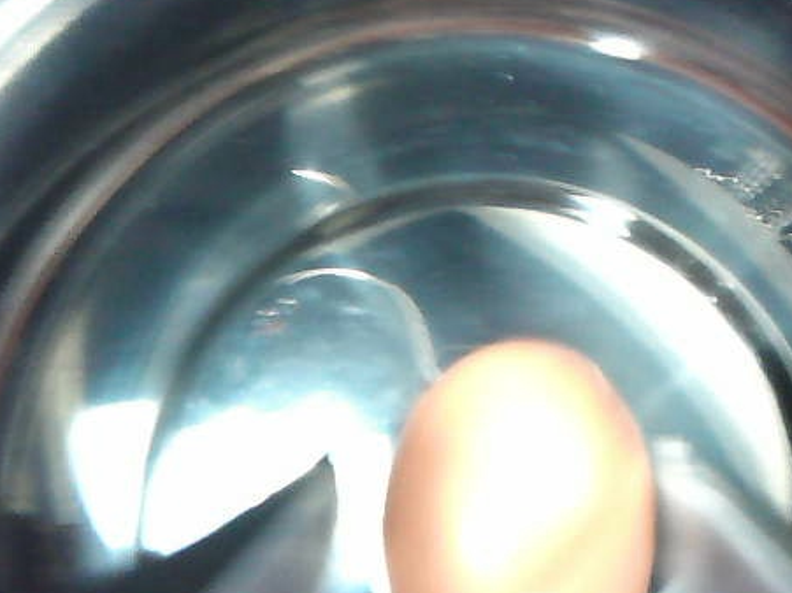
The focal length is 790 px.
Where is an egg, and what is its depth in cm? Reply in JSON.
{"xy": [517, 513], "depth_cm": 10.0}
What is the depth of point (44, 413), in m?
0.153
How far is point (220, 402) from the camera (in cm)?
17.0
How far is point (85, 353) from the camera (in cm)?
15.6
